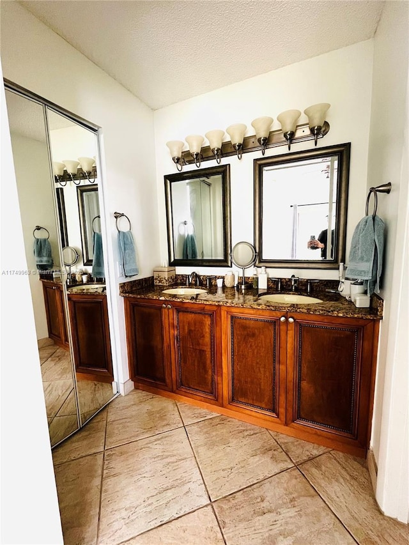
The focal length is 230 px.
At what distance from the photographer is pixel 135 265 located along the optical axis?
6.79ft

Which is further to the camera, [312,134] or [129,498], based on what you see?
[312,134]

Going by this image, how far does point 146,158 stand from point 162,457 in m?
2.49

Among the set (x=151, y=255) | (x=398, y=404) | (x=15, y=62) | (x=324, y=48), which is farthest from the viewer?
(x=151, y=255)

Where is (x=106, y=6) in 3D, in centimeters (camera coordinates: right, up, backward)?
(-57, 155, -136)

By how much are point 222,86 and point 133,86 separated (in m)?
0.78

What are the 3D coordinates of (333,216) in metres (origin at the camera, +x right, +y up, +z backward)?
(1.00, 0.43, -1.82)

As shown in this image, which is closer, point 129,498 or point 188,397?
point 129,498

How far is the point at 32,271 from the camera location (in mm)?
1389

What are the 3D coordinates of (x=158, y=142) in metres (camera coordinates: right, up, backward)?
(-0.48, 1.35, -2.42)

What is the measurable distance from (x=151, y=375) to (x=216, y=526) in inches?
45.6

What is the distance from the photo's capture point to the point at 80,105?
1.71 metres

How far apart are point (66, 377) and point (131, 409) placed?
2.02ft

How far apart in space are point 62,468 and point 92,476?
0.22 meters

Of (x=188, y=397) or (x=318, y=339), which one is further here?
(x=188, y=397)

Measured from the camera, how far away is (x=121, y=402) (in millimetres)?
2035

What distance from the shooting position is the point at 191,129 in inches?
88.5

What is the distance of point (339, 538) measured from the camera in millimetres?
1047

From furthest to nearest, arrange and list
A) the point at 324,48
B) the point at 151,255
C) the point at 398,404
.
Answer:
1. the point at 151,255
2. the point at 324,48
3. the point at 398,404

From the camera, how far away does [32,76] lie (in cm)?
141

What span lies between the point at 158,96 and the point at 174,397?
2.74 metres

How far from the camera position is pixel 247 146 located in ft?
6.61

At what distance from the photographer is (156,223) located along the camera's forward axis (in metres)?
2.49
